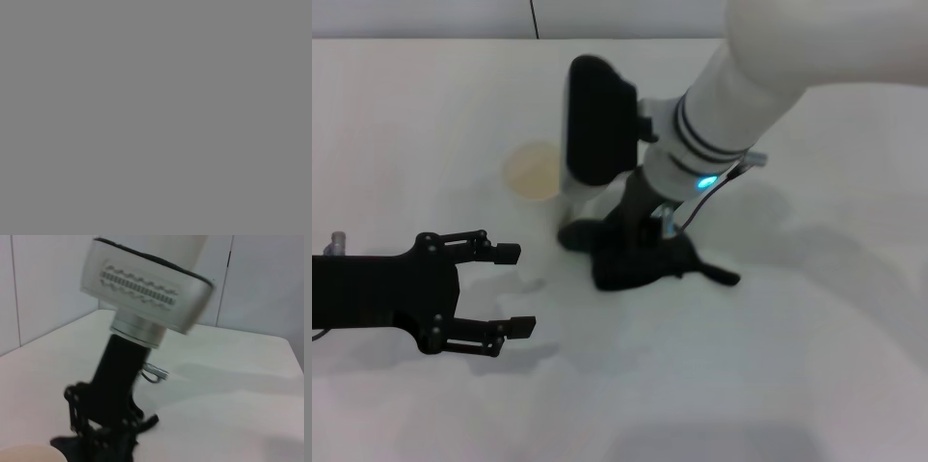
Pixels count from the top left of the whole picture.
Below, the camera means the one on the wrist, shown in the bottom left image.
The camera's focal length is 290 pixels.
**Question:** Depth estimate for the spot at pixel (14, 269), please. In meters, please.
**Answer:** It's 0.566 m away.

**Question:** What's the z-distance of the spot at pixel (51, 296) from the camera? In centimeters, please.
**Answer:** Depth: 69.2 cm.

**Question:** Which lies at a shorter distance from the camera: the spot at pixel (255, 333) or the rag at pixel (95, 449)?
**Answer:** The rag at pixel (95, 449) sits closer.

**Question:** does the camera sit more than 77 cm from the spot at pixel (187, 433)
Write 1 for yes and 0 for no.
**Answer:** 0

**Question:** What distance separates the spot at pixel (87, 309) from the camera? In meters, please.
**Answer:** The camera is 0.886 m from the spot at pixel (87, 309).

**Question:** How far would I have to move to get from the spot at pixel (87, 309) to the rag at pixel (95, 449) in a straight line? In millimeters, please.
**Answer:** Looks like 634 mm.

